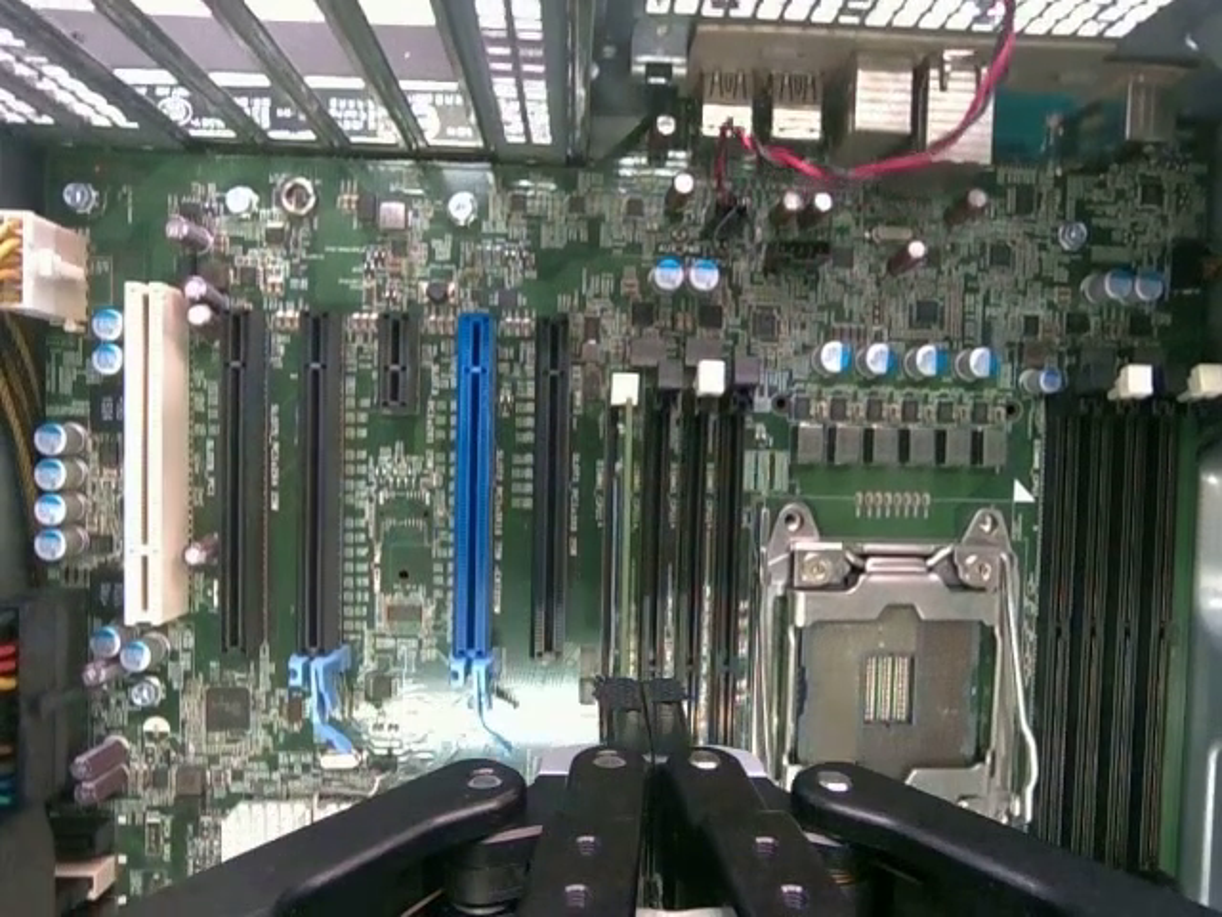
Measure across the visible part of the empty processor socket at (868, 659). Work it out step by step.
Physical size ≈ 7.3 cm
Edge pixels: (759, 656), (1013, 664)
Apparent size = √((1013 - 759)² + (664 - 656)²) = 254 px
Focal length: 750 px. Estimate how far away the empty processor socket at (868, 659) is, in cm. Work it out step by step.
Distance = focal length · physical size / apparent size = 750 · 7.3 / 254 = 21.6 cm
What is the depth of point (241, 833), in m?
0.197
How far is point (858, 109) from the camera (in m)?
0.179
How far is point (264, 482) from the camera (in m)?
0.202
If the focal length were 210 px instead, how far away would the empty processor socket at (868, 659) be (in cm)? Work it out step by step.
Distance = focal length · physical size / apparent size = 210 · 7.3 / 254 = 6.0 cm
